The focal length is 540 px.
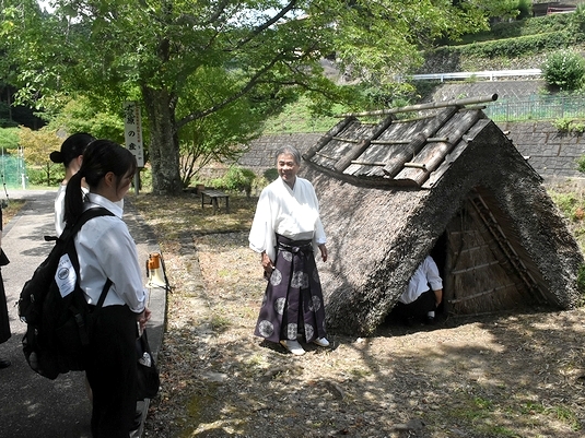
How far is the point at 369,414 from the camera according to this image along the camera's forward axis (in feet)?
12.4

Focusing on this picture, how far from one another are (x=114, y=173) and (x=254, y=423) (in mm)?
1956

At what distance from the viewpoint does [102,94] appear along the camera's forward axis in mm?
13033

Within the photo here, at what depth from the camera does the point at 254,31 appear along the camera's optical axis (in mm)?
11615

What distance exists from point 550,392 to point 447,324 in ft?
5.54

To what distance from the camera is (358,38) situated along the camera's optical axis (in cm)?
1058

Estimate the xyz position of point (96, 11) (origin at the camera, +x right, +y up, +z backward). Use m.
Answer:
(-3.07, 3.26, -8.40)

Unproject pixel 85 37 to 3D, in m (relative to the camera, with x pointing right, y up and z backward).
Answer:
(-3.68, 3.23, -9.53)

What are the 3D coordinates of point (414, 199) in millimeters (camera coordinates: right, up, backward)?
(1142, 184, -5004)

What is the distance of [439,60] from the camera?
3064cm

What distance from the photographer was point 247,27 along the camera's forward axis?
11.6 m

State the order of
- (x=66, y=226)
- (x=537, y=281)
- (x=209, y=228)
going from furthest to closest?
(x=209, y=228), (x=537, y=281), (x=66, y=226)

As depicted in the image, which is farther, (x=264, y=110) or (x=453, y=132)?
(x=264, y=110)

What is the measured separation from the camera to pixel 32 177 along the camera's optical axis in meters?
23.7

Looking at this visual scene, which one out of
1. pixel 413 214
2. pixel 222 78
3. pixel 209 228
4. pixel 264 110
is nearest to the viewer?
pixel 413 214

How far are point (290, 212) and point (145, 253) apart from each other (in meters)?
4.34

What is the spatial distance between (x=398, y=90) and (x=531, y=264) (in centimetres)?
689

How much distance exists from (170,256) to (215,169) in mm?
15208

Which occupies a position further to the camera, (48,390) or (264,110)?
(264,110)

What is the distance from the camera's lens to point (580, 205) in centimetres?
1237

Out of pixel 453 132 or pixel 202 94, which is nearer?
pixel 453 132

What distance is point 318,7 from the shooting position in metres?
11.2

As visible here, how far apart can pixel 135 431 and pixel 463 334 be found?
11.5 feet
